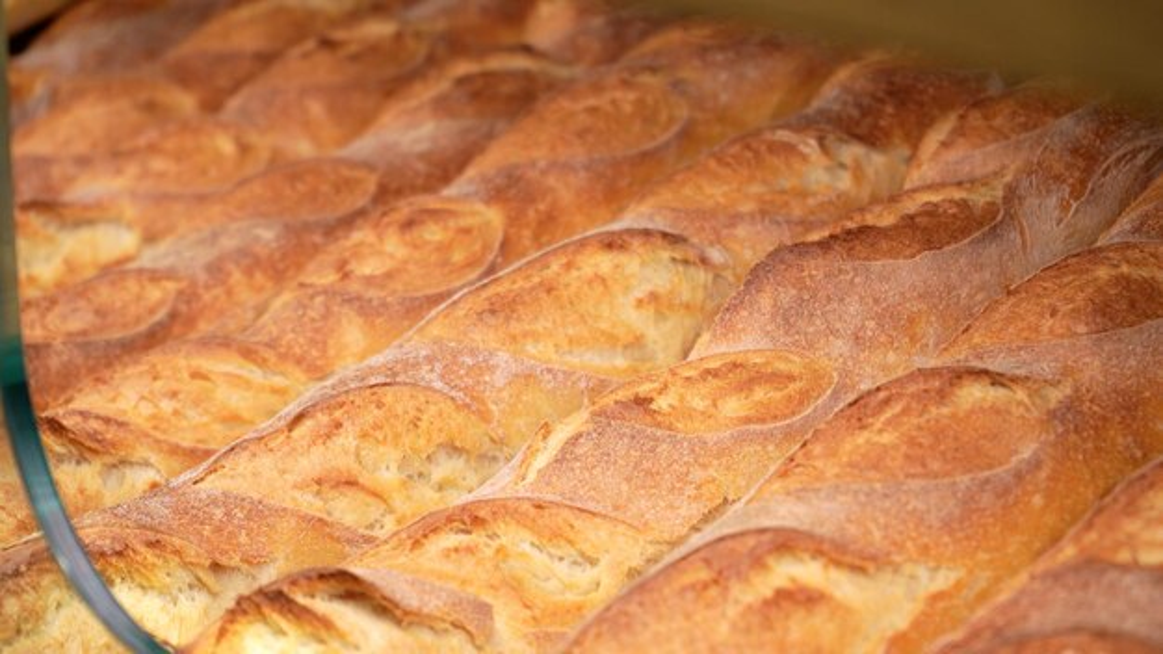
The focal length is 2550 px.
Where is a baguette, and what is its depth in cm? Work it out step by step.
Location: (285, 207)
Edges: (28, 348), (567, 73)
Apparent size = sqrt((567 - 28)^2 + (348 - 73)^2) = 605 px
Physical size ≈ 30.0 cm
Distance = focal length * physical size / apparent size = 2550 * 30.0 / 605 = 126.4 cm
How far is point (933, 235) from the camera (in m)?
1.073
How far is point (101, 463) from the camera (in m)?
1.121
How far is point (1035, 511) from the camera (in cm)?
93.8
